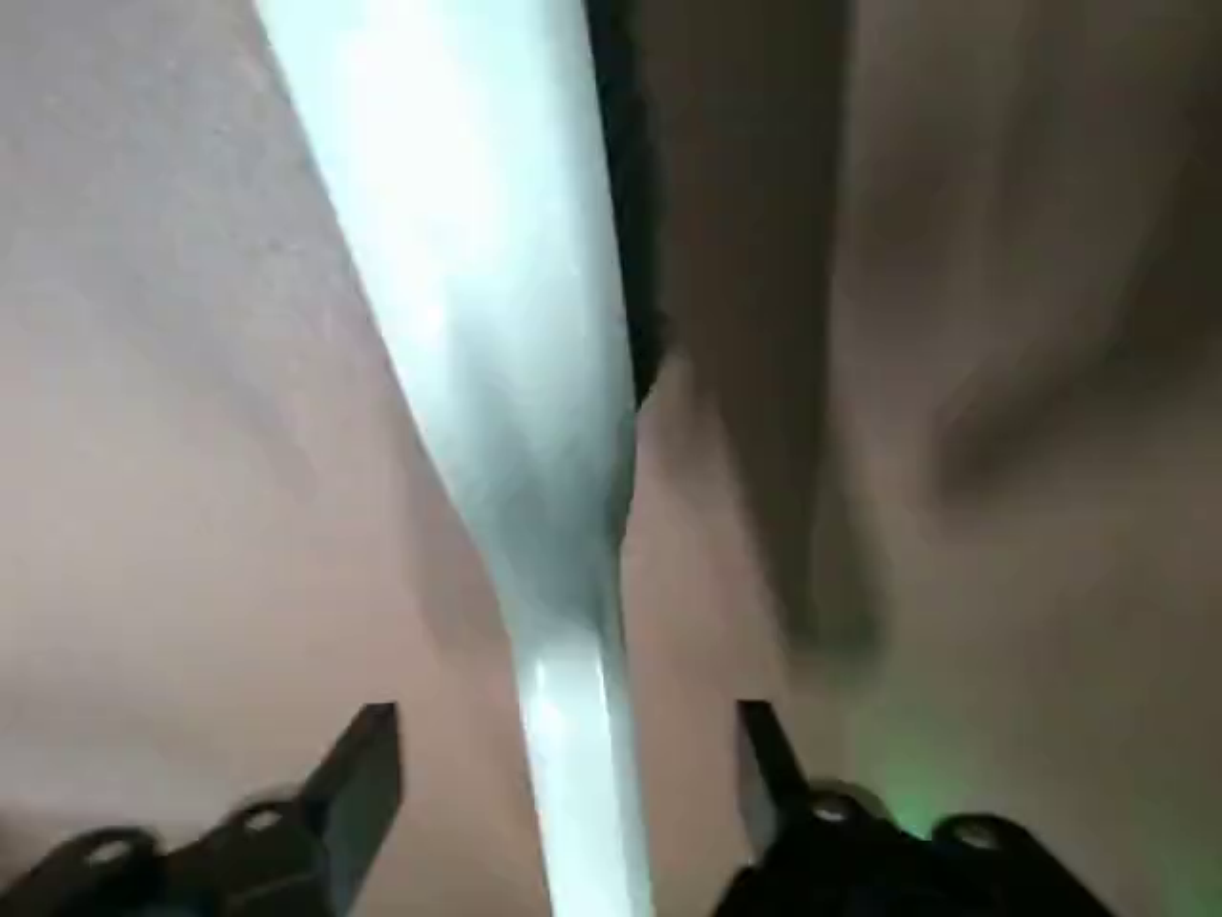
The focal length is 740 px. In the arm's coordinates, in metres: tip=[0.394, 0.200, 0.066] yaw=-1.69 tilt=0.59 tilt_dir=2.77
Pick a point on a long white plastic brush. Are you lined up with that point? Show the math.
Long white plastic brush: at (451, 119)
Where the gripper would land: (572, 720)
Gap right in the picture ≈ -0.010 m
Gap up in the picture ≈ 0.118 m
Picture right, in the arm's axes = (cos(yaw), sin(yaw)) = (cos(-1.69), sin(-1.69)) = (-0.119, -0.993)
Picture up, in the arm's axes = (-sin(yaw), cos(yaw)) = (0.993, -0.119)
Move = gap right × picture right + gap up × picture up = -0.010 × (-0.119, -0.993) + 0.118 × (0.993, -0.119) = (0.118, -0.004) m
Goal = tip + move = (0.394, 0.200) + (0.118, -0.004) = (0.512, 0.196) m
Length of the move = √(0.118² + (-0.004)²) = 0.118 m
Lined up (within 0.02 m)? 0.118 ≥ 0.02, so no
